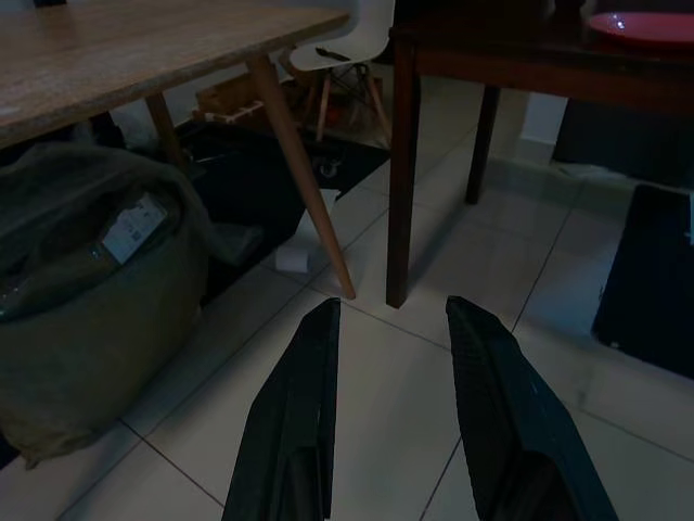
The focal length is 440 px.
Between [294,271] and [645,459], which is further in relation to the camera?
[294,271]

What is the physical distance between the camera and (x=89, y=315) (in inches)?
27.76

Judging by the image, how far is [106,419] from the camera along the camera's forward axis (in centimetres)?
85.2

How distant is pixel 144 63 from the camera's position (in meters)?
0.571

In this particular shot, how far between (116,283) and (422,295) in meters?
0.704

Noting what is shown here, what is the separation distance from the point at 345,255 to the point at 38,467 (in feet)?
2.731

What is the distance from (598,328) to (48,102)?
1105 mm

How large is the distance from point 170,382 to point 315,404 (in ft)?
3.290

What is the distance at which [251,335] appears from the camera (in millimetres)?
1051

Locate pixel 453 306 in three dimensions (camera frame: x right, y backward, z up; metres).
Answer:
(0.026, -0.106, -0.013)

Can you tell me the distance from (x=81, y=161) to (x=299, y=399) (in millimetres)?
1029

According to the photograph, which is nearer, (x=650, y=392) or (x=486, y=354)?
(x=486, y=354)

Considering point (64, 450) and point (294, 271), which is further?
point (294, 271)

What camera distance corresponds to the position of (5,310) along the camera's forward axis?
64.9 cm

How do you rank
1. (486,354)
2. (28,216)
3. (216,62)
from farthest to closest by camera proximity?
(28,216), (216,62), (486,354)

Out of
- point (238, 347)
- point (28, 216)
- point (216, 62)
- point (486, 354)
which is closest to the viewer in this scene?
point (486, 354)

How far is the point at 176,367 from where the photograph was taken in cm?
99.3

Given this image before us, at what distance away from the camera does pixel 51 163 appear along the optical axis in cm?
90.7

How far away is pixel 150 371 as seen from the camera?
2.907 feet

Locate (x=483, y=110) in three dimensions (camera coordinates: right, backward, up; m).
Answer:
(0.392, -1.271, 0.413)

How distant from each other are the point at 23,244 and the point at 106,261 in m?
0.139

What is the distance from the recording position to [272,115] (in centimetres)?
82.6

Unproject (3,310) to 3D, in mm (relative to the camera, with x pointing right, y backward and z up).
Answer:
(-508, -649, -86)
